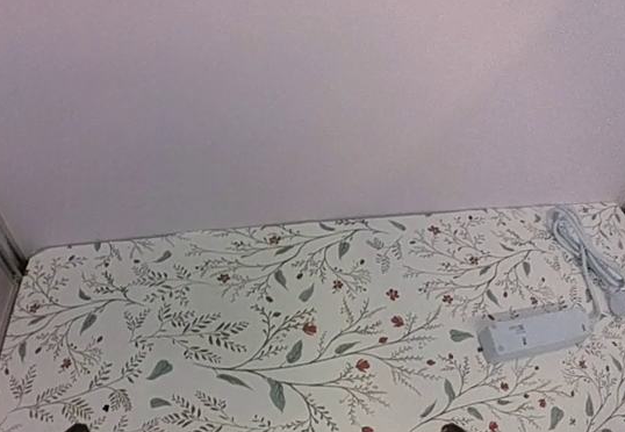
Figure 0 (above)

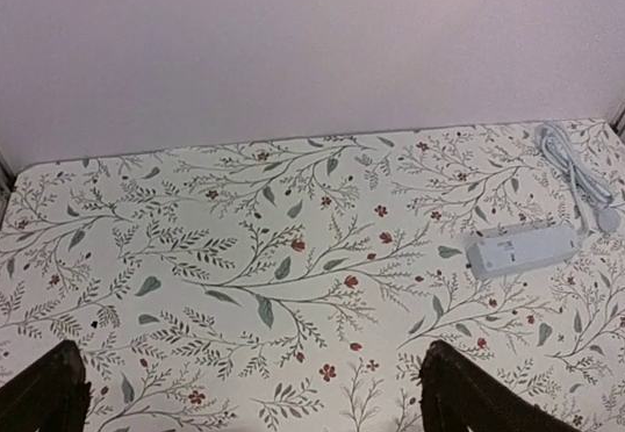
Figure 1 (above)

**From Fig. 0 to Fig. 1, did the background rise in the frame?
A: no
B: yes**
B

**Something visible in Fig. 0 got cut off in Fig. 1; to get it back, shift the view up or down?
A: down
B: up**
B

